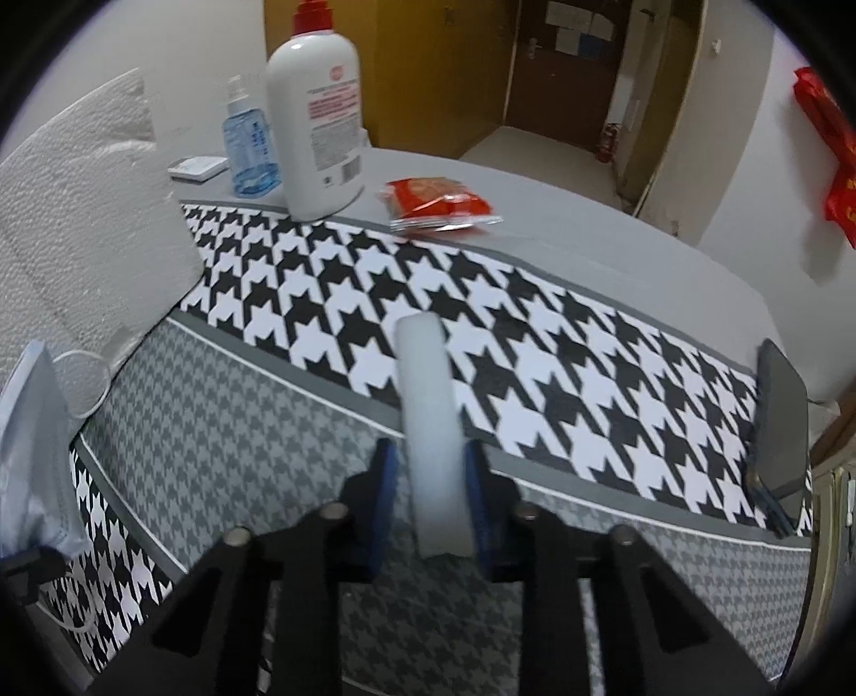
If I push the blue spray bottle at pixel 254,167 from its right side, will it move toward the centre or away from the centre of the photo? Away from the centre.
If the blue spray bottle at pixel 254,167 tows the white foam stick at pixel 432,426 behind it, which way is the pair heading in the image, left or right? Left.
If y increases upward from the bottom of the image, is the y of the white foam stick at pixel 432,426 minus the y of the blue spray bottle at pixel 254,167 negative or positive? Negative.
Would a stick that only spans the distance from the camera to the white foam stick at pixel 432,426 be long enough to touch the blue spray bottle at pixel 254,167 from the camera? No.
